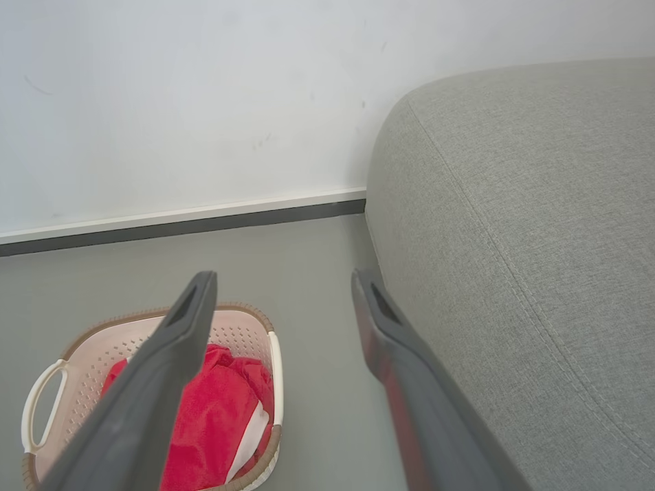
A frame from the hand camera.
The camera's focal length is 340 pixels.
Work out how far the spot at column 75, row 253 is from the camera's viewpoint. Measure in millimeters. 735
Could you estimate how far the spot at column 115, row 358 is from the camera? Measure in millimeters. 466
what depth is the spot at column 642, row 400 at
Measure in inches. 7.6
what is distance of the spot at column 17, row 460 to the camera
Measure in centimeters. 43.4
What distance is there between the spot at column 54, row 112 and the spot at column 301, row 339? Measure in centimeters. 59.2
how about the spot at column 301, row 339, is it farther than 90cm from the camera No.
